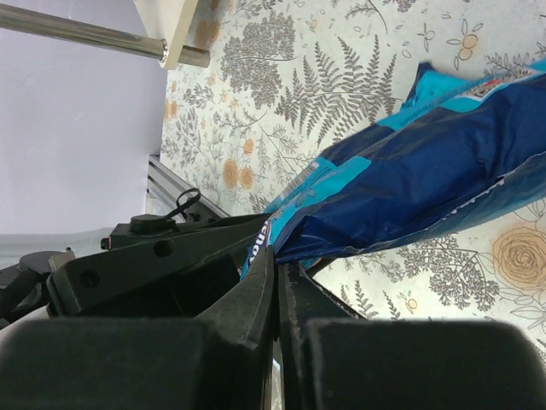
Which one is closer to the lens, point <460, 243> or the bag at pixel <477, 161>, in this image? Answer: the bag at pixel <477, 161>
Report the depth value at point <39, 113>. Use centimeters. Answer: ~61.6 cm
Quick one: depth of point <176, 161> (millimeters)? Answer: ~645 mm
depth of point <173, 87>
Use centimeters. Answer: ~64.0 cm
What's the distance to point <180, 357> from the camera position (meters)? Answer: ~0.032 m
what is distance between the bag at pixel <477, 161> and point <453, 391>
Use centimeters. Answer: ~10.9 cm
